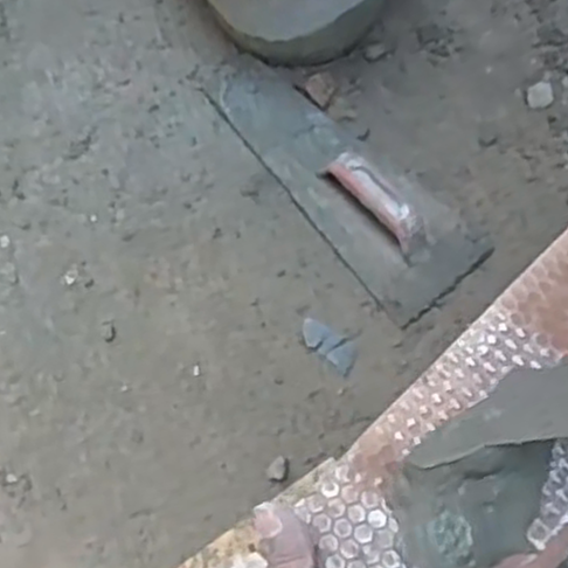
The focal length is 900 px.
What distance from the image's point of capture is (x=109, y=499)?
699mm

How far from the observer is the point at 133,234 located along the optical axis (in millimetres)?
797

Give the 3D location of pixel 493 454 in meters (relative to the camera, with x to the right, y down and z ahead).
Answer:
(0.101, 0.082, 0.424)

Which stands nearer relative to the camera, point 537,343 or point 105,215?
point 537,343

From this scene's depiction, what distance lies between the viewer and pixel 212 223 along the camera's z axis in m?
0.80

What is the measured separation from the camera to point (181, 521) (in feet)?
2.25

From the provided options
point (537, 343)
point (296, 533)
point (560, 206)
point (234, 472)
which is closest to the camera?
point (296, 533)

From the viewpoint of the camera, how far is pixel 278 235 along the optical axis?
2.568ft

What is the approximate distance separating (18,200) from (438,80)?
39.4 centimetres

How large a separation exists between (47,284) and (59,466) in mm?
159

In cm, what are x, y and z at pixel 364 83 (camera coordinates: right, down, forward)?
(7.4, -18.3, 83.7)

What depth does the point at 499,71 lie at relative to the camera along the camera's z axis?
842 millimetres

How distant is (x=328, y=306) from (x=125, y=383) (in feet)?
0.58

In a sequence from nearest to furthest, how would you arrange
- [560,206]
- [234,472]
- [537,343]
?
[537,343], [234,472], [560,206]

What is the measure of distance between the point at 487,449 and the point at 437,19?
0.56 m

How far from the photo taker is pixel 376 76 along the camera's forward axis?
2.759 feet

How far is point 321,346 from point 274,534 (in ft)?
1.10

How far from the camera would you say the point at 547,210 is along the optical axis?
2.550 ft

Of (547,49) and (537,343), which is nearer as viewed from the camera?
(537,343)

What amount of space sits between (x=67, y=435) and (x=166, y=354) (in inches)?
3.96

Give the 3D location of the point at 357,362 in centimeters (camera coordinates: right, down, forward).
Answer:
(5.9, 6.4, 72.8)

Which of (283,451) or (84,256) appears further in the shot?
(84,256)

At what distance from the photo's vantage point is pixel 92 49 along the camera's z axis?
88.3 cm
